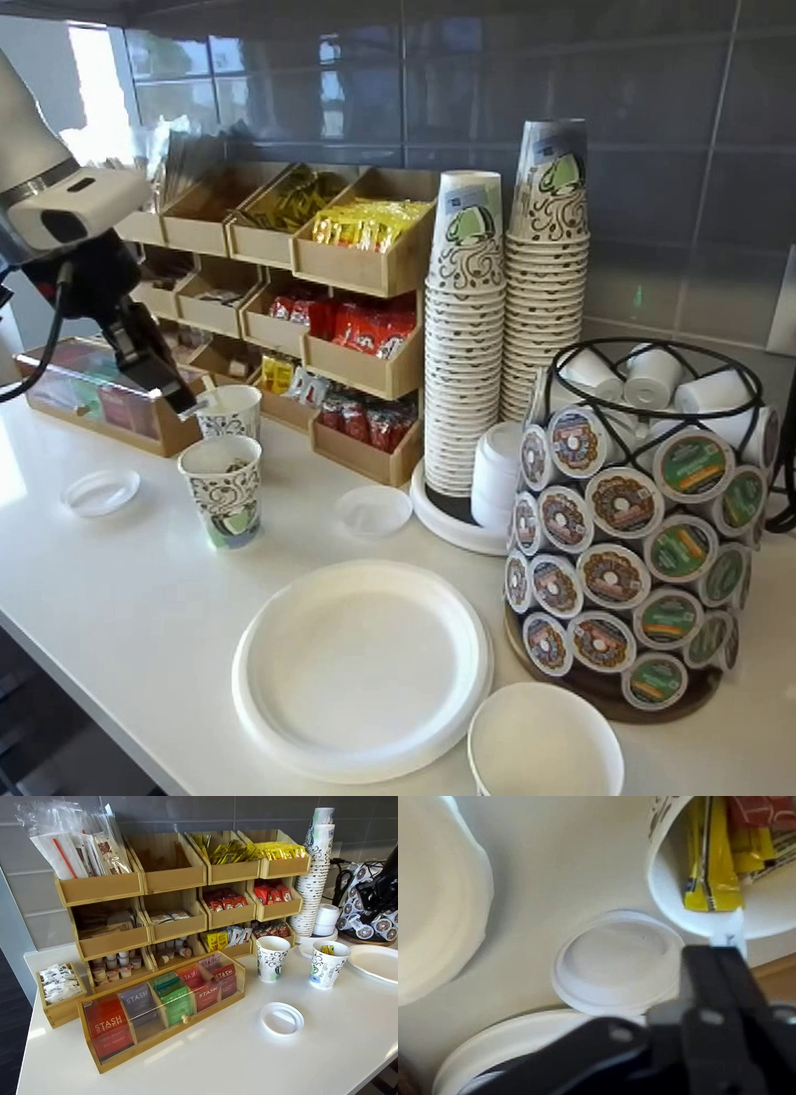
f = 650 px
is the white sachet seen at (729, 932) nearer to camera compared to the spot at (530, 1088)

No.

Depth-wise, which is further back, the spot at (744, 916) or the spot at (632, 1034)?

The spot at (744, 916), it's more distant.

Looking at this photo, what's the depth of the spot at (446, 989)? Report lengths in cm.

Somewhere near 45.0 cm.

